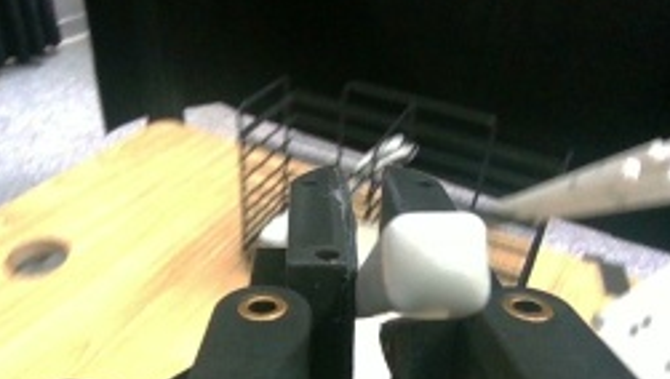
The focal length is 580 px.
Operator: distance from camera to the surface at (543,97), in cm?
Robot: ~126.0 cm.
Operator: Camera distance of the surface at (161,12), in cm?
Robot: ~146.5 cm.
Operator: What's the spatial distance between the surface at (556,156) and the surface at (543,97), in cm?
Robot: ~13.8 cm.
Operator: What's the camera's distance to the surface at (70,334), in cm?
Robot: ~40.0 cm.
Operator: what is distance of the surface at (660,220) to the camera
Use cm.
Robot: ~127.4 cm.
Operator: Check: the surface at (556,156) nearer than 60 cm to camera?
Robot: No.
